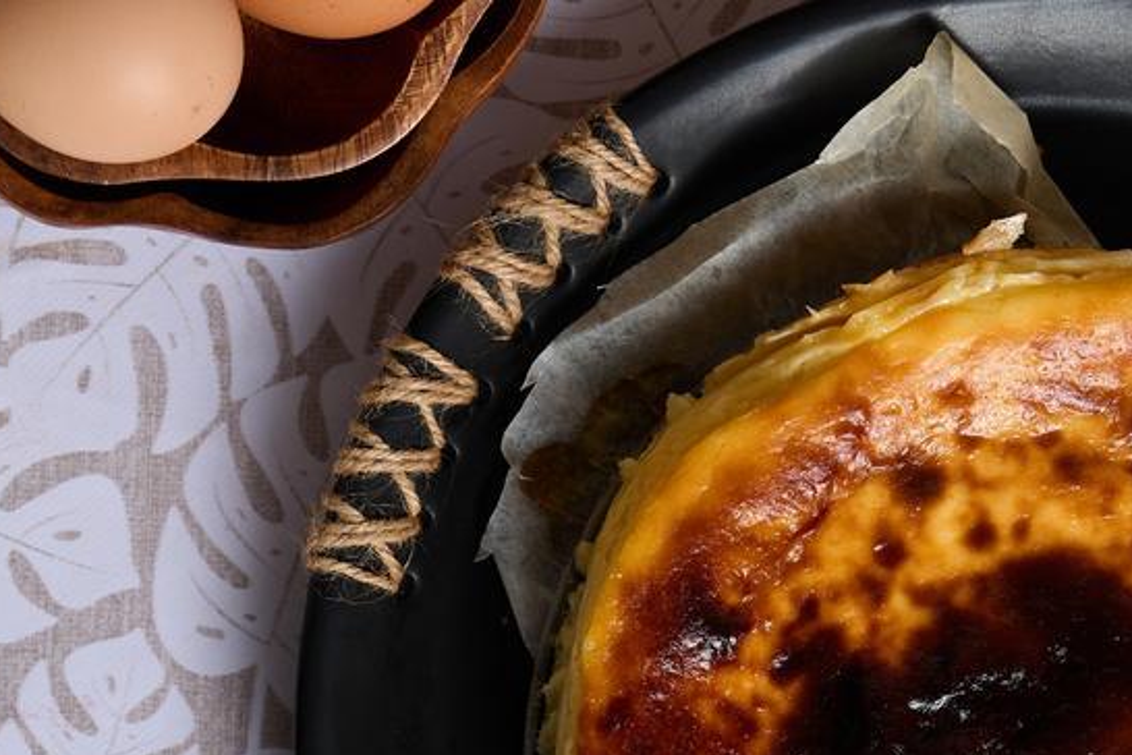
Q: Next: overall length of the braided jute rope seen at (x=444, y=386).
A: About 10.4 cm.
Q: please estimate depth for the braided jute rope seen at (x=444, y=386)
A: 57.5 cm, roughly.
